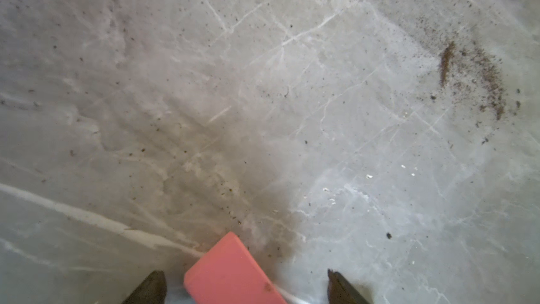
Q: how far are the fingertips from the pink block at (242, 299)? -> 1.0 centimeters
